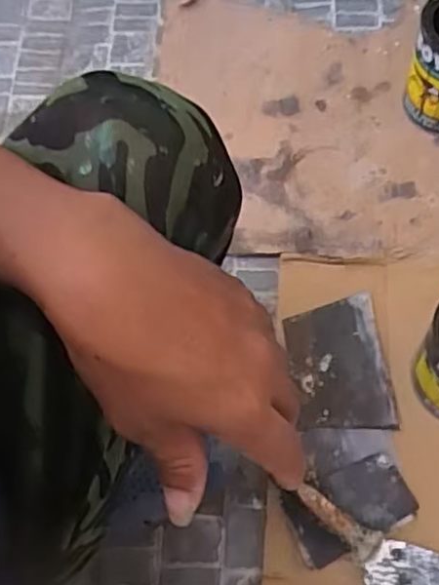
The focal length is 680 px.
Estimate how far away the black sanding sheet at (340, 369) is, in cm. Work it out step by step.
Edge pixels: (333, 301), (356, 429)
Real size: about 13.4 cm
Size in pixels = sqrt((356 - 333)^2 + (429 - 301)^2) = 130 px
Depth = focal length * real size / size in pixels = 680 * 13.4 / 130 = 70.1 cm
